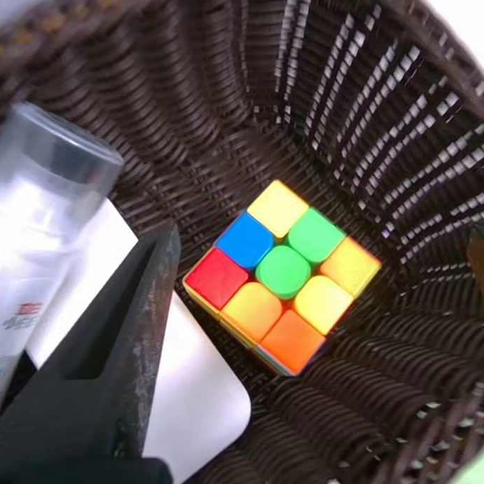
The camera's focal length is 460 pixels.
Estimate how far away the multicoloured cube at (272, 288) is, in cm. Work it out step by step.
Physical span: about 5.8 cm
Edges: (234, 334), (329, 221)
Span in pixels = sqrt((329 - 234)^2 + (334 - 221)^2) = 148 px
Distance from the camera = focal length * physical span / span in pixels = 460 * 5.8 / 148 = 18.0 cm
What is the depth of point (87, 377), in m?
0.08
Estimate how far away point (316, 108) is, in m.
0.23
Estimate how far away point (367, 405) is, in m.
0.17
